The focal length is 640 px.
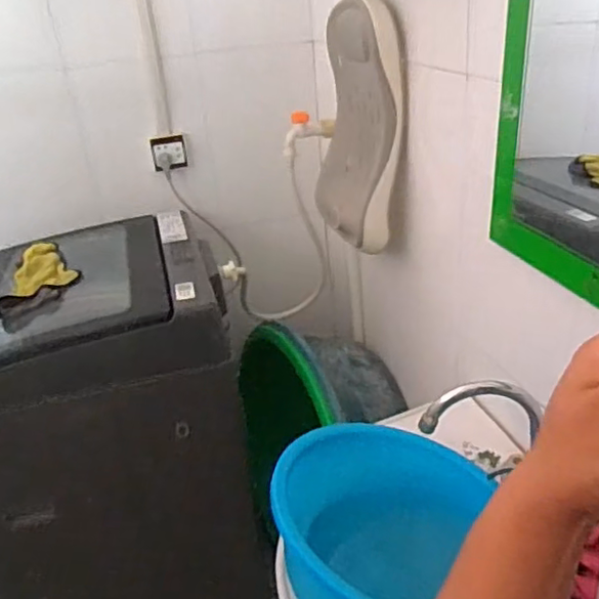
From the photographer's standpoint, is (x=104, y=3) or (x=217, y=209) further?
(x=217, y=209)

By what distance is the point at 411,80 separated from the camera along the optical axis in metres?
1.13

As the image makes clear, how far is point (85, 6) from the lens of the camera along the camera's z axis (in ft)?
4.78

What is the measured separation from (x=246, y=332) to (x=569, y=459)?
142.9 centimetres

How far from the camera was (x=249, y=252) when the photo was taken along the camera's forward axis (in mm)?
1711

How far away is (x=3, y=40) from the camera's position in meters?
1.41

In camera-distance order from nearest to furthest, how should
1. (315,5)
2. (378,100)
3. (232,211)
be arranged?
(378,100)
(315,5)
(232,211)

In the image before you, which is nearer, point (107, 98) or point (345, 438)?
point (345, 438)

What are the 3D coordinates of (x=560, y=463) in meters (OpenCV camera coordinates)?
(0.122, 0.077, 0.294)

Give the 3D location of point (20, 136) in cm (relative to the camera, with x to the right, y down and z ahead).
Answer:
(-63.7, -37.4, 150.1)

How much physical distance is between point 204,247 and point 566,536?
1.16 metres

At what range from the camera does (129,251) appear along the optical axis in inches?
53.21

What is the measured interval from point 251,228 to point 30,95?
0.60 m

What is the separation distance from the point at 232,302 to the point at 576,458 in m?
1.39

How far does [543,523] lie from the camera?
30.4 centimetres

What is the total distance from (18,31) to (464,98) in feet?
3.30

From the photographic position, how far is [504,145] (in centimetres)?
88.3

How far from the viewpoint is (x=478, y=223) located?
1027 mm

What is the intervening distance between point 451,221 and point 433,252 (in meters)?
0.13

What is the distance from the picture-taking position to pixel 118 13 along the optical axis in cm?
149.0

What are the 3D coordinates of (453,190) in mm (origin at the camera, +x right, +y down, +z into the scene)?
(262, -185, 1080)

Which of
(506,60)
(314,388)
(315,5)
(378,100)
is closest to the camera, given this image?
(506,60)

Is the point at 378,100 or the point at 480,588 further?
the point at 378,100
